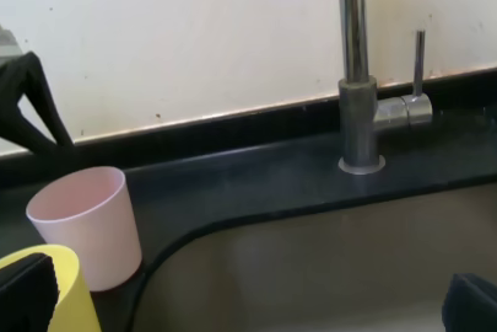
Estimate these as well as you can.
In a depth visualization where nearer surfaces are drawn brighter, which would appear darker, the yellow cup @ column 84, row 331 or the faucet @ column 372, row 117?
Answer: The faucet
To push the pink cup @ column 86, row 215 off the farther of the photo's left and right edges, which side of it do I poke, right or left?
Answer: Left
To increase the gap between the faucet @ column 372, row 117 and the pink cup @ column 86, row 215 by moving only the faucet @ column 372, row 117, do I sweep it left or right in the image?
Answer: Right
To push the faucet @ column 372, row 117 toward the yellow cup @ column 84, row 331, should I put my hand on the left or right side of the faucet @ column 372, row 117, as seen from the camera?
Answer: Right
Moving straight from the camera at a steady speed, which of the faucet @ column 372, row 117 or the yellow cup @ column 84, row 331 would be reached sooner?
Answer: The yellow cup
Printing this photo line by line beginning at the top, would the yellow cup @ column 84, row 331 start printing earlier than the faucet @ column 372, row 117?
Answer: No
